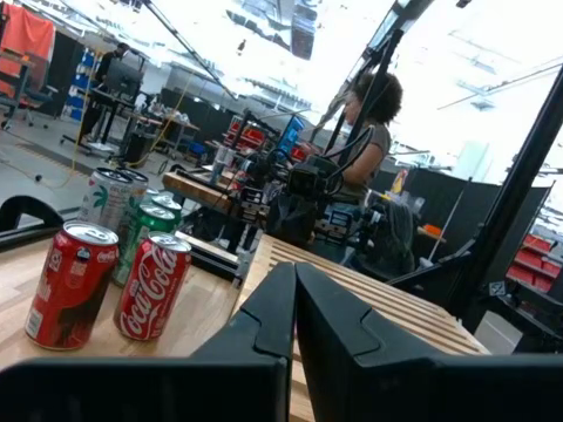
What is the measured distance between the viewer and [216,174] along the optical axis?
85.61 inches

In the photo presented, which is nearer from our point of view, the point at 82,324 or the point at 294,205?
the point at 82,324

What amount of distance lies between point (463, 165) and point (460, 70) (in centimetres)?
117.1

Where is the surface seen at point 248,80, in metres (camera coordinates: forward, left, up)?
(5.391, 0.482, 1.858)

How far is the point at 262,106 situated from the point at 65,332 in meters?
5.34

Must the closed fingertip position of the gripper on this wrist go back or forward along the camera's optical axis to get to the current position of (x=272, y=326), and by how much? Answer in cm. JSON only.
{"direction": "back", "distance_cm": 4.3}

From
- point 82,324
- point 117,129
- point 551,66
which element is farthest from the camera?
point 117,129

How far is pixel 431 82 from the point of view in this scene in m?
4.88

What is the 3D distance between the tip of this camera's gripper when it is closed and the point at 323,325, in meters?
0.04

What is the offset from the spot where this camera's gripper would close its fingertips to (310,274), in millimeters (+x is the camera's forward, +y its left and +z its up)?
(-16, -3, 4)

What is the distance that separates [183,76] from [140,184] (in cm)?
548.3

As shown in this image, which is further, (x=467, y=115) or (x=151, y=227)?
(x=467, y=115)

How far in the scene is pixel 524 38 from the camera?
4.22 m

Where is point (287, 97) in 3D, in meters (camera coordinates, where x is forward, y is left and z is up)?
(5.406, -0.083, 1.602)

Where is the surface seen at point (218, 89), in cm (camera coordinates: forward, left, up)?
(553.2, 92.5, 177.7)

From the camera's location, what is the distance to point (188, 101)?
212.09 inches

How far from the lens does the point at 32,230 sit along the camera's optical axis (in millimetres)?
589

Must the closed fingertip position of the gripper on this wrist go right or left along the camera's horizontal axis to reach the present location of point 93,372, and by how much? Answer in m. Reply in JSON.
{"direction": "left", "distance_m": 0.022}

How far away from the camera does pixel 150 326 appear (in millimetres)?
451

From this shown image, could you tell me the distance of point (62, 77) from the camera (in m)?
5.33

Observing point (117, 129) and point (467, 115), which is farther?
point (117, 129)

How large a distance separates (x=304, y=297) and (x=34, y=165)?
502.4 cm

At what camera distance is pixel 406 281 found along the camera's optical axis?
0.78 meters

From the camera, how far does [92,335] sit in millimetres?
430

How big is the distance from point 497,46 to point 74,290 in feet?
17.23

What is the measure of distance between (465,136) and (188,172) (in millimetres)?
4167

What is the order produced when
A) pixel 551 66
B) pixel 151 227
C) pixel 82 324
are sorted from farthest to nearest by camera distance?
pixel 551 66 > pixel 151 227 > pixel 82 324
